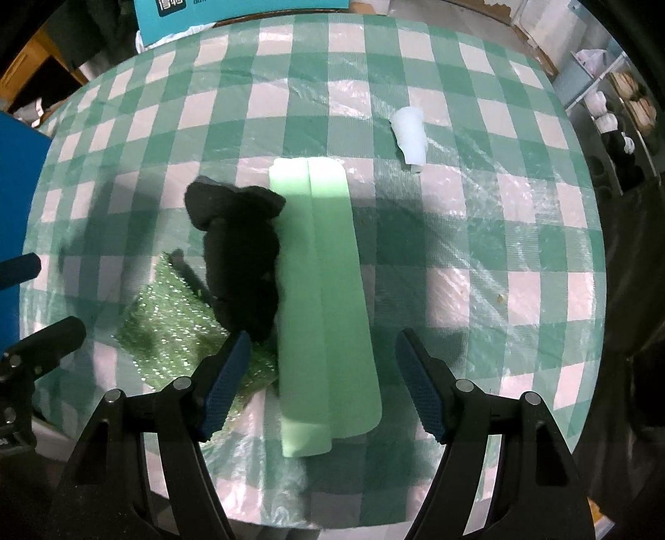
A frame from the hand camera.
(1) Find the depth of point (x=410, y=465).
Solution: 11.4 cm
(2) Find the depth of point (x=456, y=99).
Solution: 14.4 cm
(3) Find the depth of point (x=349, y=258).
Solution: 14.2 cm
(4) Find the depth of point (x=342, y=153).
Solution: 15.0 cm
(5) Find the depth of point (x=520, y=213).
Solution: 13.4 cm
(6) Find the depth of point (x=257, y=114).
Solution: 15.4 cm
